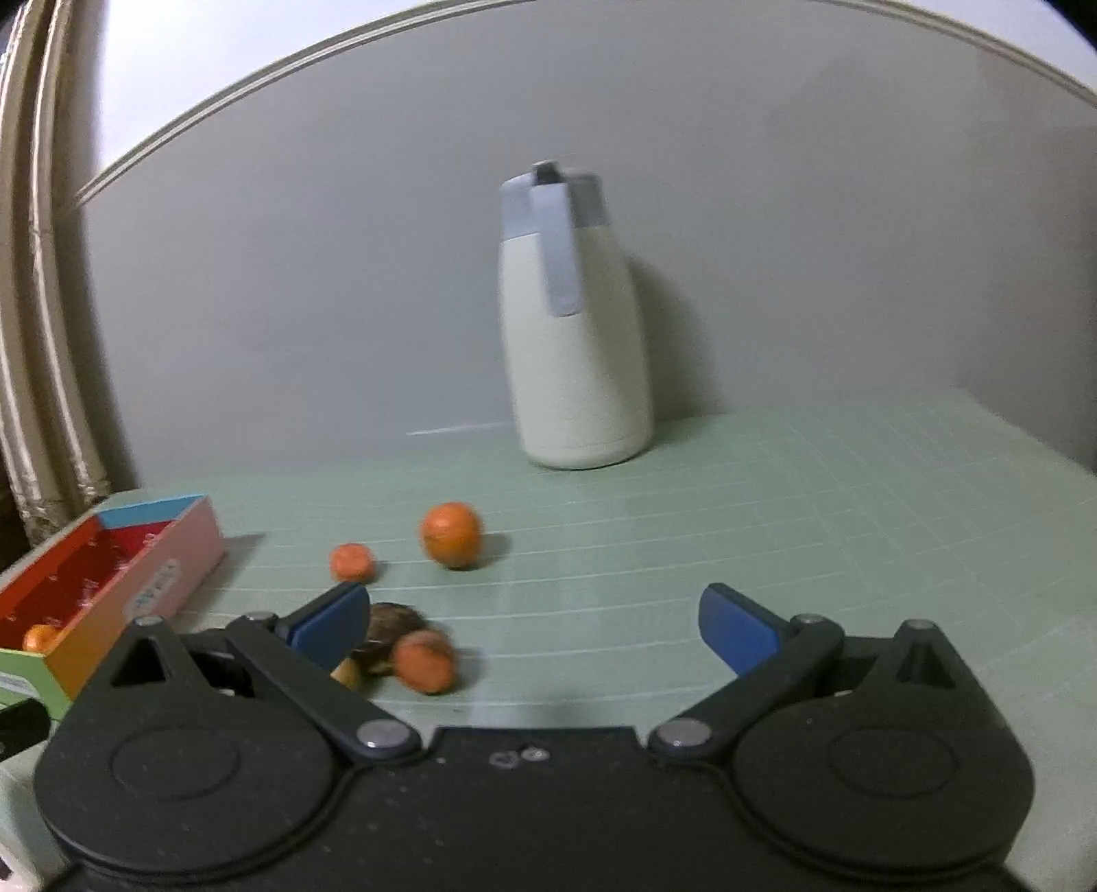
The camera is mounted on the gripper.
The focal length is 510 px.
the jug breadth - 12.6 cm
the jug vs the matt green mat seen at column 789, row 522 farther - the jug
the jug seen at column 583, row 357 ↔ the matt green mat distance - 21.1 cm
